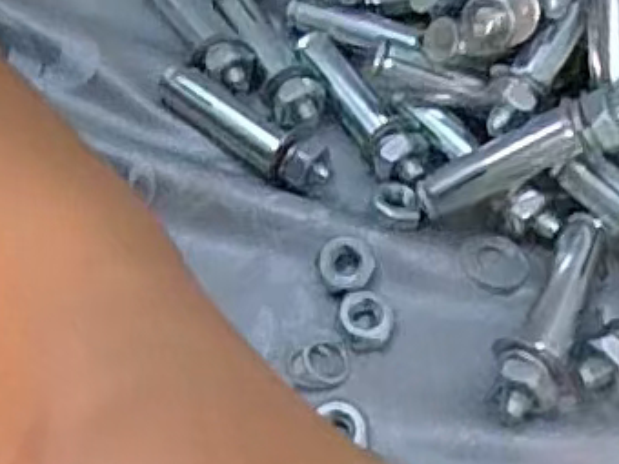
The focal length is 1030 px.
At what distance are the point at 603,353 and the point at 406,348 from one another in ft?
0.140

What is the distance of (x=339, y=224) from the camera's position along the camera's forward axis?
0.837ft

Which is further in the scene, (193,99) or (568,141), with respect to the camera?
(193,99)

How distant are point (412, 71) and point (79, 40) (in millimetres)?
98

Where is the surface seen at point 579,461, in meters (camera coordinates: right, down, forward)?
(0.057, 0.048, 0.229)

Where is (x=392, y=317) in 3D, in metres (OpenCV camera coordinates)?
(0.019, 0.020, 0.246)

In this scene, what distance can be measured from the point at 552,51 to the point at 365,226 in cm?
6.5

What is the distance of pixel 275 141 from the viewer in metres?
0.264

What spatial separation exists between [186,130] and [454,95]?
72 millimetres

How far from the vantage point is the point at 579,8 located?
0.251m

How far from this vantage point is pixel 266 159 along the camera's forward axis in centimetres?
26.4

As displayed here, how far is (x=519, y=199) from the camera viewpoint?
10.04 inches

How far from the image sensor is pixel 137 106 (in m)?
0.280

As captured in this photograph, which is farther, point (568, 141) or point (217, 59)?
point (217, 59)

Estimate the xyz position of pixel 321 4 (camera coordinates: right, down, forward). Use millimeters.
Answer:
(3, -65, 290)

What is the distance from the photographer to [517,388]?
226 millimetres

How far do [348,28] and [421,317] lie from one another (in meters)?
0.090

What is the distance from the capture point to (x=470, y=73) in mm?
264

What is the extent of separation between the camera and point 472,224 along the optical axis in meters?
0.259
